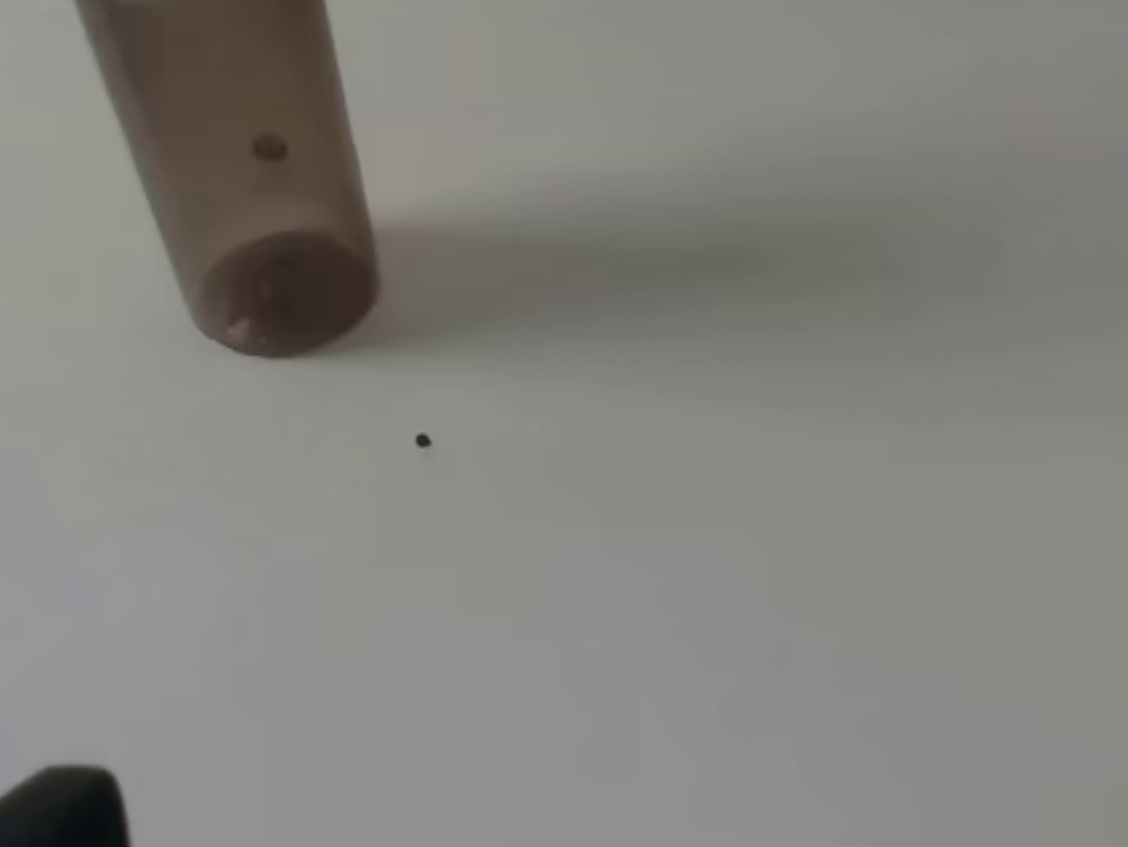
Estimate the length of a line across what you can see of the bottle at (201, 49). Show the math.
True size ≈ 6.0 cm
Edge pixels: (105, 71), (328, 21)
Size in the image = √((328 − 105)² + (71 − 21)²) = 229 px
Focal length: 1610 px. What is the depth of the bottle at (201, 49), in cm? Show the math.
Depth = focal length × true size / size in the image = 1610 × 6.0 / 229 = 42.2 cm
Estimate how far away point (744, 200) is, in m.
0.57
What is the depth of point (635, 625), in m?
0.44
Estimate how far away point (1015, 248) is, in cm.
55.8
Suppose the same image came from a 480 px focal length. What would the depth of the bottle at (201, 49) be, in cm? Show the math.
Depth = focal length × true size / size in the image = 480 × 6.0 / 229 = 12.6 cm
